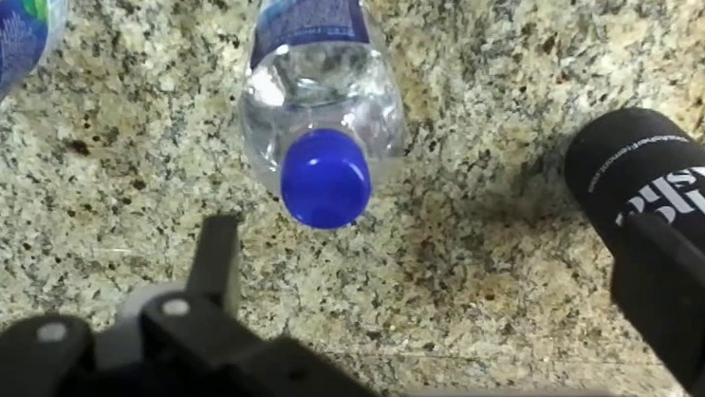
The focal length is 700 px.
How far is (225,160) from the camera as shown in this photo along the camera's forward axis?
421 millimetres

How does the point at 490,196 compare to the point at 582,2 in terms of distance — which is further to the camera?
the point at 490,196

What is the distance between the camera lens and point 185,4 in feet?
1.217

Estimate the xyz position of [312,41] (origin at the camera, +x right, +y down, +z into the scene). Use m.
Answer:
(-0.015, -0.060, 0.261)

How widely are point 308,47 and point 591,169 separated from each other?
0.677 feet

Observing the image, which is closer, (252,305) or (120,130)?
(120,130)

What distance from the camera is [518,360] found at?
51.7cm

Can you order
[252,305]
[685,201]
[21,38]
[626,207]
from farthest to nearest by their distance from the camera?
1. [252,305]
2. [626,207]
3. [685,201]
4. [21,38]

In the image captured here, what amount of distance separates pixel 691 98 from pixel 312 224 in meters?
0.287

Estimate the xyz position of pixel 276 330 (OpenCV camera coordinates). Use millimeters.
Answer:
(-54, 92, 490)

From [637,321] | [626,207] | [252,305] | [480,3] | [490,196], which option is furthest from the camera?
[252,305]

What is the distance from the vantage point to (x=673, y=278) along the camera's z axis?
5.58 inches

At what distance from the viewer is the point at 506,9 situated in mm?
386

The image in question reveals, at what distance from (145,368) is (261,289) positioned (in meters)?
0.363

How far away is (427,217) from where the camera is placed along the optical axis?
1.478ft

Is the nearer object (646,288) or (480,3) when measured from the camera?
(646,288)

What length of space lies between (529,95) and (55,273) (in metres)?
0.323

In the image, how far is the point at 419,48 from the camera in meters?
0.393

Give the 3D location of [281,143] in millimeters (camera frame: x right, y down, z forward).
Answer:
(-27, -20, 255)

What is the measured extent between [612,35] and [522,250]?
0.485ft

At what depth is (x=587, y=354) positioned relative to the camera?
51.9 cm

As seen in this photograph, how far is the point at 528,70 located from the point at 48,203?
303 mm

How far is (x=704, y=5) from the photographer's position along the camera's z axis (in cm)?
39.3
